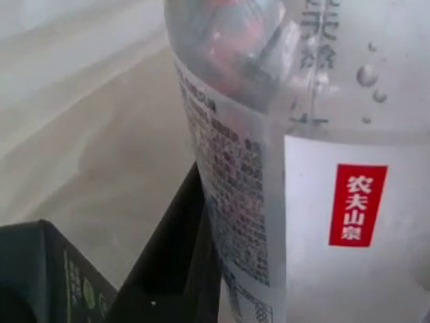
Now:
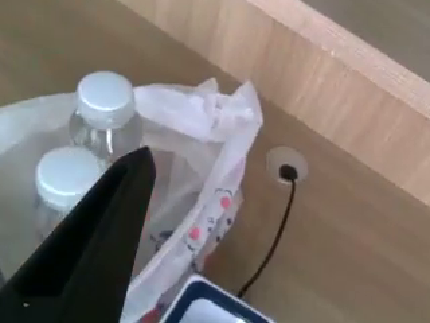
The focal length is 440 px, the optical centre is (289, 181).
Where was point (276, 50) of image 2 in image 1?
out of view
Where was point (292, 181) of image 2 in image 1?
out of view
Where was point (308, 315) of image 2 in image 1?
out of view
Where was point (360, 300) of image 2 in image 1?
out of view
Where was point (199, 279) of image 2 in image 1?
out of view
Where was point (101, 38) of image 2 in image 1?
out of view
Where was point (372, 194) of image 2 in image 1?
out of view
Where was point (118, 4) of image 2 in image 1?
out of view
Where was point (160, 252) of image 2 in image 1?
out of view
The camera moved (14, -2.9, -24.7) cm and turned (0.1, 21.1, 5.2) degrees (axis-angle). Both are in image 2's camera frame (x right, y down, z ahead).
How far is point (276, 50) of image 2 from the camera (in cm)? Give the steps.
Same point in image 1: out of view, so can't triangulate
Depth by eye: about 53.5 cm
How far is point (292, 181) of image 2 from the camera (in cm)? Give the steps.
Same point in image 1: out of view, so can't triangulate
Depth by eye: about 55.9 cm
